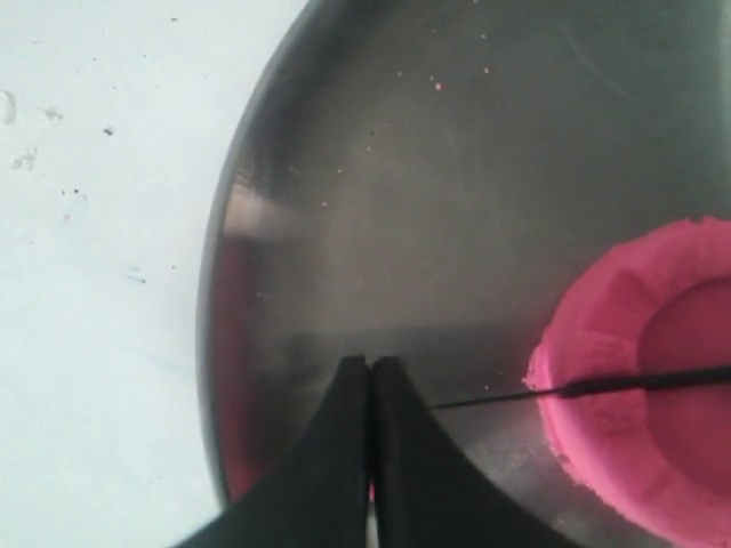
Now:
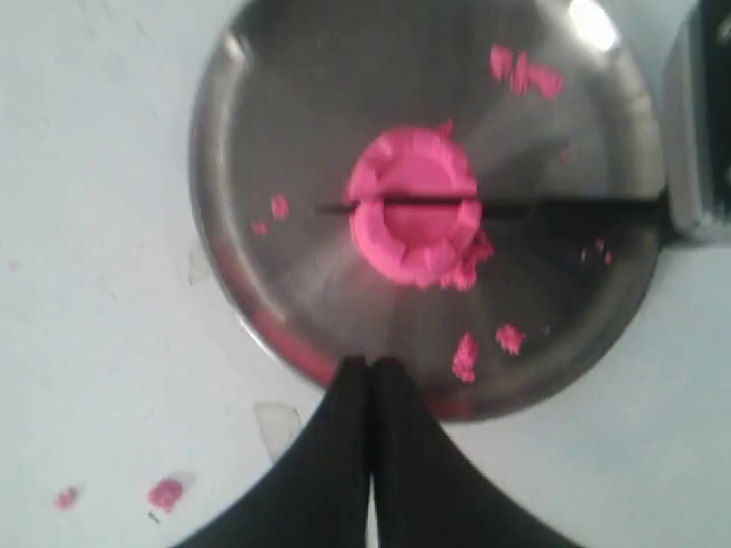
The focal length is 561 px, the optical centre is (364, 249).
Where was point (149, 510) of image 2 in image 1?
out of view
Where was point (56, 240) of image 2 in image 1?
out of view
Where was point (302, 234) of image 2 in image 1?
hidden
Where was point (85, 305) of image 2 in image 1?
out of view
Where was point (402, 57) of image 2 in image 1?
[618, 44]
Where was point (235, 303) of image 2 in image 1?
out of view
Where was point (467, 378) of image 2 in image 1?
out of view
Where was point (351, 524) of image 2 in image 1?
on the gripper
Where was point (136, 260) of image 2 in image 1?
out of view
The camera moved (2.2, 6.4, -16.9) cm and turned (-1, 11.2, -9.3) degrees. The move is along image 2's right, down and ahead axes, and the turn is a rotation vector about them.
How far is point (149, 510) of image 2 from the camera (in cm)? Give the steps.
Same point in image 1: out of view, so can't triangulate
Depth ≈ 28.3 cm
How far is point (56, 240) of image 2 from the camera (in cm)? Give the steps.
Same point in image 1: out of view, so can't triangulate
Depth ≈ 29.8 cm
